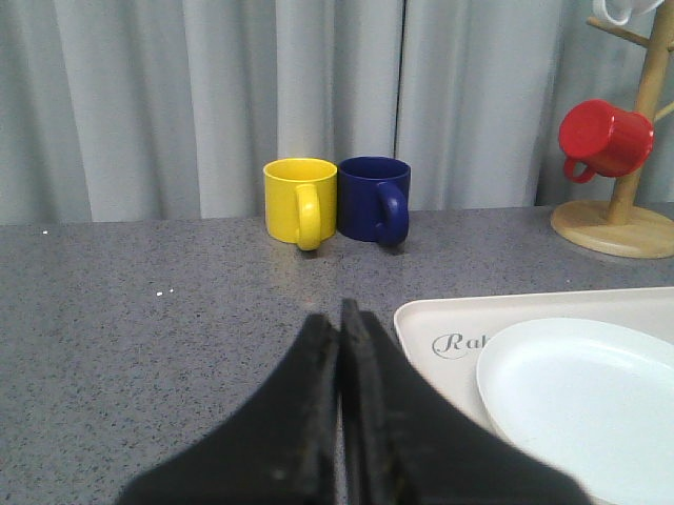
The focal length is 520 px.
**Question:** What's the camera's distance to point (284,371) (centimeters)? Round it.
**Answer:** approx. 9 centimeters

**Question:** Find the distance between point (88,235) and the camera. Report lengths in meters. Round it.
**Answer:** approx. 0.63 meters

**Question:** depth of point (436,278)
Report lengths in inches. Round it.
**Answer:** approx. 21 inches

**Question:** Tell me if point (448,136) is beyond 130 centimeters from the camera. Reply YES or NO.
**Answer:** NO

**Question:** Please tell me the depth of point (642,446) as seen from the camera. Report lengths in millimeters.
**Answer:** approx. 342 millimeters

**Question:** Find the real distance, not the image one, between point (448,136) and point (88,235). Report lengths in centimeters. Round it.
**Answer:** approx. 47 centimeters

